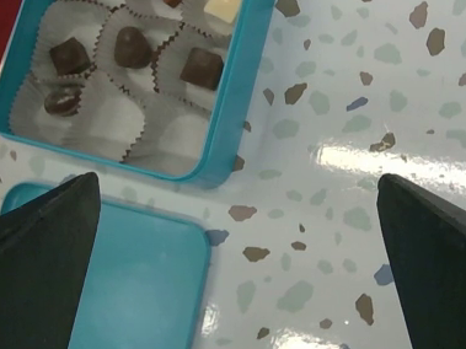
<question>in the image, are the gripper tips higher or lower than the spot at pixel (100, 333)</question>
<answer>The gripper tips are higher in the image.</answer>
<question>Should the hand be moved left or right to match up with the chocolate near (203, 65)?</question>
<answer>Should be left.</answer>
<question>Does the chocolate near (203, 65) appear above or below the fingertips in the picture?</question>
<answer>In the picture, the chocolate near (203, 65) is above the fingertips.</answer>
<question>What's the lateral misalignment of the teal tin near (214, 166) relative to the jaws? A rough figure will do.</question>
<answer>Roughly 2 cm left.</answer>
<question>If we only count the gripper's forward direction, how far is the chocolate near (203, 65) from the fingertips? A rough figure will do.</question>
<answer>19 cm more.</answer>
